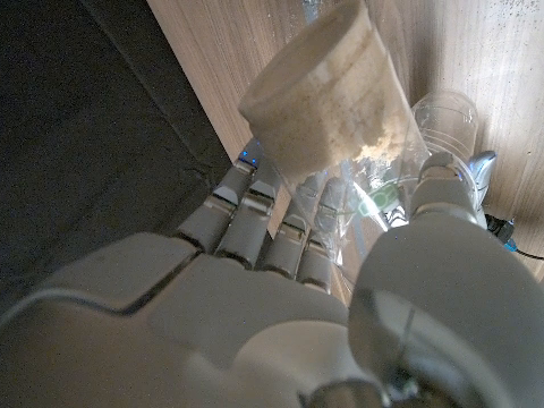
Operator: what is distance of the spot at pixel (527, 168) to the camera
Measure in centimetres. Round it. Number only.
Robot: 33
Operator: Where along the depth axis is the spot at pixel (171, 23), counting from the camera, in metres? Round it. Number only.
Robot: 0.45
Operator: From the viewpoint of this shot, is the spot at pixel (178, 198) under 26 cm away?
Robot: no
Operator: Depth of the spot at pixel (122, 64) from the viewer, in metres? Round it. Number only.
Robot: 0.43
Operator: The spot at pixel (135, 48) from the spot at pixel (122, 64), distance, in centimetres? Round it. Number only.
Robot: 4
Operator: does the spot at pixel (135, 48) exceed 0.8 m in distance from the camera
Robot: no
